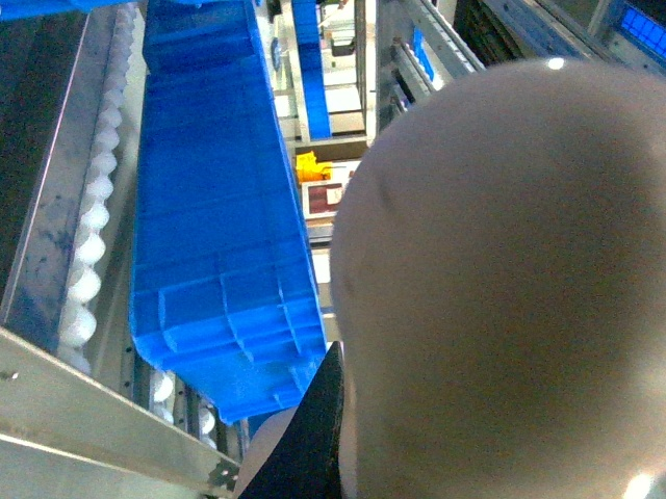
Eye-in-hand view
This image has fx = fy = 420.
How far back from the lens is point (x=228, y=220) in meters? Round it. Format: JSON -> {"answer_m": 0.40}
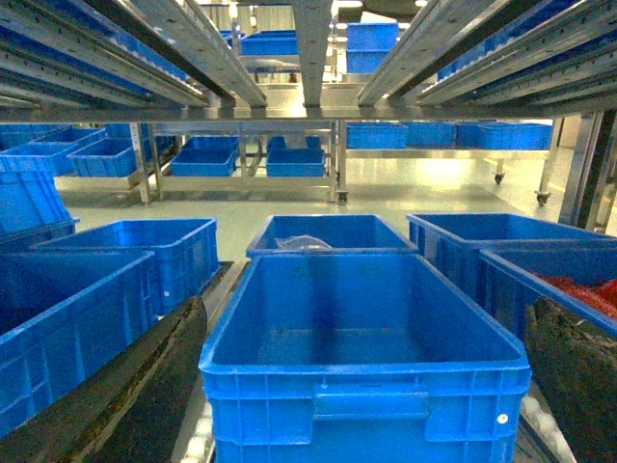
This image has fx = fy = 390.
How far back from the lens is point (x=440, y=231) in meters? Round it. Format: JSON -> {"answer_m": 0.93}
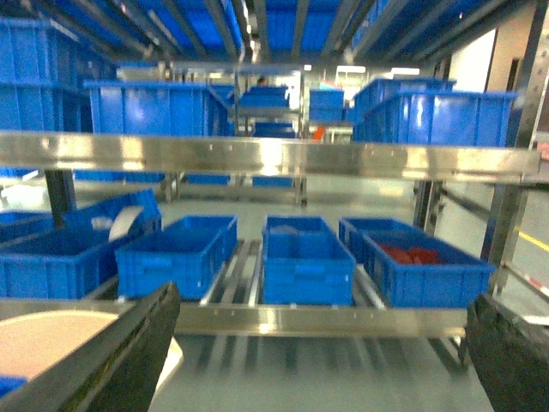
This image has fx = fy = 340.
How far back from the lens is point (x=229, y=231) in meters? Round it. Format: JSON -> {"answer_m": 1.71}
